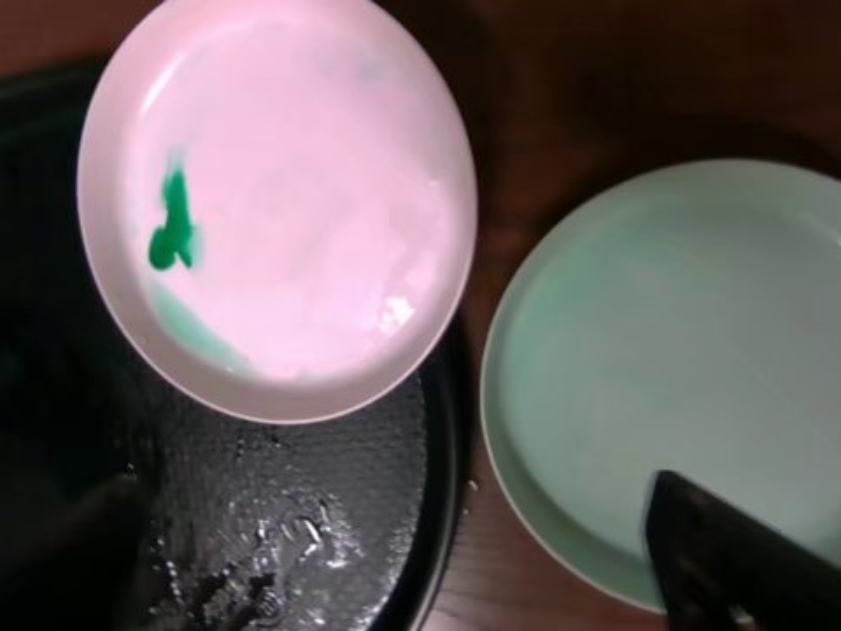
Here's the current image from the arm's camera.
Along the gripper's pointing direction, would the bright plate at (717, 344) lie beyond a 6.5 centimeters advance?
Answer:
Yes
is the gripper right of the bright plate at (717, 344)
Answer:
No
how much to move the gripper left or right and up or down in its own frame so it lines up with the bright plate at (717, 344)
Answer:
14.3 centimeters right, 4.2 centimeters down
